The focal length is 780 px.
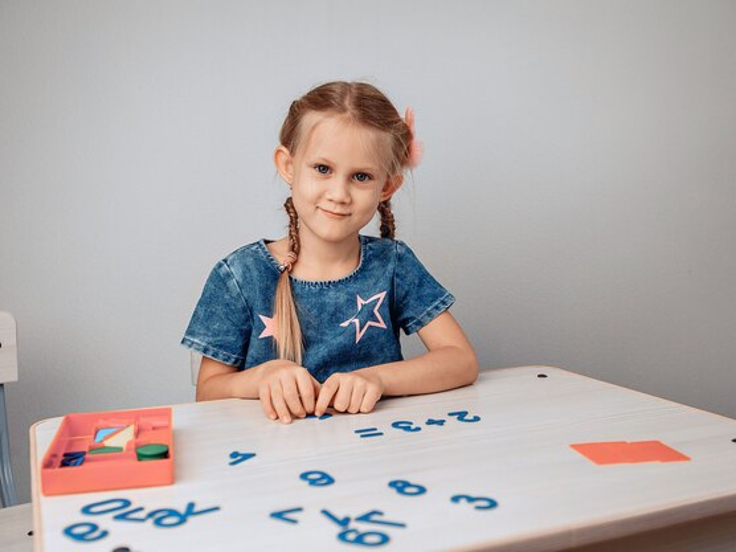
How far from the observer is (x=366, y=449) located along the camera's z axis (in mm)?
786

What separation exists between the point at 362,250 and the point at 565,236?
955 millimetres

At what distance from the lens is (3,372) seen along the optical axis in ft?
3.84

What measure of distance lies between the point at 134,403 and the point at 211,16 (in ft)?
2.69

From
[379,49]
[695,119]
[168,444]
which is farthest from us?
[695,119]

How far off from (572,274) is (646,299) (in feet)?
0.96

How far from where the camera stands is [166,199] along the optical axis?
1.61 meters

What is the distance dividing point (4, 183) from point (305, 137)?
2.16ft

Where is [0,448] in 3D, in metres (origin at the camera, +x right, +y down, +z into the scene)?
(-0.55, 0.26, 1.17)

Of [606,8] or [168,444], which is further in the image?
[606,8]

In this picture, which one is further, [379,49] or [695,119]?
[695,119]

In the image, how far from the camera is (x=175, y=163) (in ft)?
5.27

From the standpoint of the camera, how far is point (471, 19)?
1854 mm

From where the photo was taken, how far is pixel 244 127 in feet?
5.45

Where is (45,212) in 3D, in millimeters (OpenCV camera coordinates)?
(-622, -123, 1510)

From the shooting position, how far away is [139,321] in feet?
5.35

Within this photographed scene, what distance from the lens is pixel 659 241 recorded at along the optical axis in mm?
2232

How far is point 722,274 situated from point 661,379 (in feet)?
1.24

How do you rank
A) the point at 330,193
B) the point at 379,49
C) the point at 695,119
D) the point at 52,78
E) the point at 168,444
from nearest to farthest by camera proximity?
the point at 168,444, the point at 330,193, the point at 52,78, the point at 379,49, the point at 695,119

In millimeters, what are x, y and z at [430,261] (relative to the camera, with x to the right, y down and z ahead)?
(152, -35, 1885)

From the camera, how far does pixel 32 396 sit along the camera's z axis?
5.05ft

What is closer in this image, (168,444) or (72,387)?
(168,444)

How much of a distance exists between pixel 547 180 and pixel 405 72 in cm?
48
